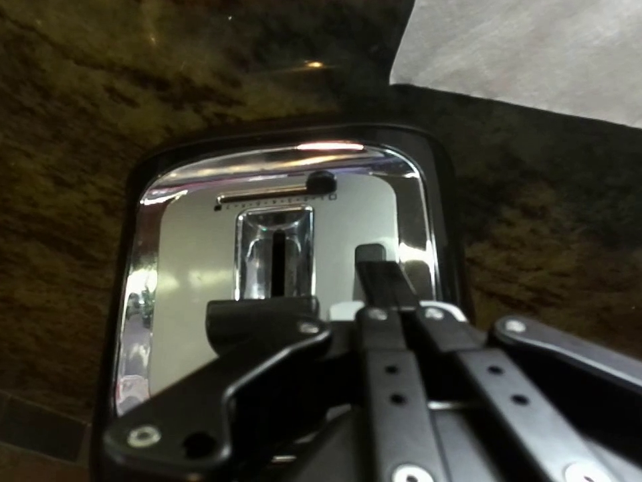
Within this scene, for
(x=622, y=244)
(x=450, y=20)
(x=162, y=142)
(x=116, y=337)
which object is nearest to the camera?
(x=116, y=337)

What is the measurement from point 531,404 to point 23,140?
27.6cm

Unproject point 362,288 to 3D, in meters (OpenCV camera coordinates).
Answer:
(0.012, 0.014, 0.149)

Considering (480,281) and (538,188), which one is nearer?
(538,188)

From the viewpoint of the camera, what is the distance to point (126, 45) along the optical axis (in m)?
0.222

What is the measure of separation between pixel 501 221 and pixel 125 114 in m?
0.233

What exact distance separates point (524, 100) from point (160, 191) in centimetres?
18.1

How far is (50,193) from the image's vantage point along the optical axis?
289mm

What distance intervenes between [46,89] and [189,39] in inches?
3.16

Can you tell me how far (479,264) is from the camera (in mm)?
354

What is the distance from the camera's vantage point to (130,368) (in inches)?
6.93

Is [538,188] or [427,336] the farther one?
[538,188]

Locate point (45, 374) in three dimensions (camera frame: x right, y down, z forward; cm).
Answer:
(-27.2, 13.2, 46.5)

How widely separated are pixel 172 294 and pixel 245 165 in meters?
0.070

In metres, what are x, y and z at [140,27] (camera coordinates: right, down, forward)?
(-0.081, -0.096, 0.216)

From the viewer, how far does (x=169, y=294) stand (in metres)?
0.193

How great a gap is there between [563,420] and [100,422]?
0.496ft

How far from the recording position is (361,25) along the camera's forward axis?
0.220m

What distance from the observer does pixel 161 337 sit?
0.182 m

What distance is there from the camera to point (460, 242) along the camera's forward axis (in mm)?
220

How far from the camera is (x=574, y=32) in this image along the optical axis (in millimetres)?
224

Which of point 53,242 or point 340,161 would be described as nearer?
point 340,161

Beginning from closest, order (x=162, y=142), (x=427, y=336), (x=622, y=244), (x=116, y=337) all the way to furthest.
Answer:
(x=427, y=336)
(x=116, y=337)
(x=162, y=142)
(x=622, y=244)
